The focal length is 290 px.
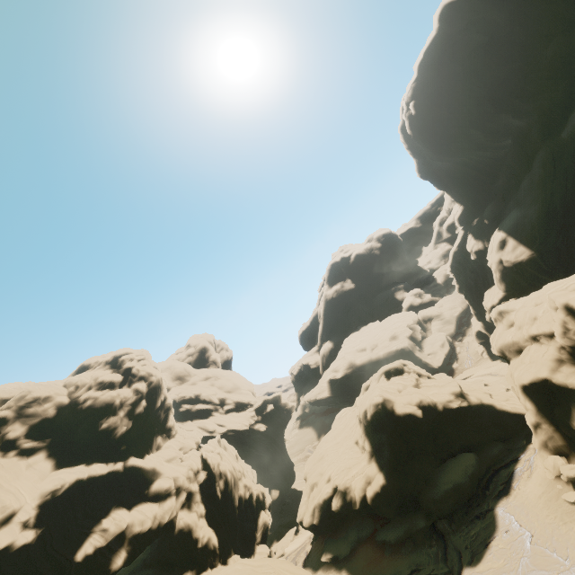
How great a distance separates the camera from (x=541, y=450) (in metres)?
23.7

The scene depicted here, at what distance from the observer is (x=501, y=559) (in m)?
20.2

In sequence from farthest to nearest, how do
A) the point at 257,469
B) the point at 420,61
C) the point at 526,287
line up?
the point at 257,469 > the point at 420,61 > the point at 526,287

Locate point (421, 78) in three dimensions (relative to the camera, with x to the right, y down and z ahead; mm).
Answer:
(19038, -29607, 40750)

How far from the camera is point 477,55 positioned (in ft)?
116

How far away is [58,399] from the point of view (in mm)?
39625

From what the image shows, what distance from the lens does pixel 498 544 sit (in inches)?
840

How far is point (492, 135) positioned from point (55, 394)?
70567mm

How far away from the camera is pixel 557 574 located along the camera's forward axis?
1745 centimetres

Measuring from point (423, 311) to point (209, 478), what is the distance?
65667 mm

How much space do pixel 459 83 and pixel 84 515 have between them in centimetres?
6744

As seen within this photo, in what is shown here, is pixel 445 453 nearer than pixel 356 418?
Yes

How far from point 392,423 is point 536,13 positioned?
47550mm

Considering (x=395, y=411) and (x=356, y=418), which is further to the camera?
(x=356, y=418)

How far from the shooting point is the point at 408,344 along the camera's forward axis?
2611 inches

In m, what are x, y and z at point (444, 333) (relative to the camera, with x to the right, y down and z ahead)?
(36.91, 10.89, 67.69)

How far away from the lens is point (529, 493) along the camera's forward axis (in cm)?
2303

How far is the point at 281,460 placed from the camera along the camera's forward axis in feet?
195

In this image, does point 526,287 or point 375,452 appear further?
point 526,287

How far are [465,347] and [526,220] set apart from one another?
36.7m

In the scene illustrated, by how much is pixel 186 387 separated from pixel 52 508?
1679 inches

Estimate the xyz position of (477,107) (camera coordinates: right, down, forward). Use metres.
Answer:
(24.81, -23.52, 37.53)

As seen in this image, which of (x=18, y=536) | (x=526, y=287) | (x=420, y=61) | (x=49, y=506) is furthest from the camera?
(x=420, y=61)
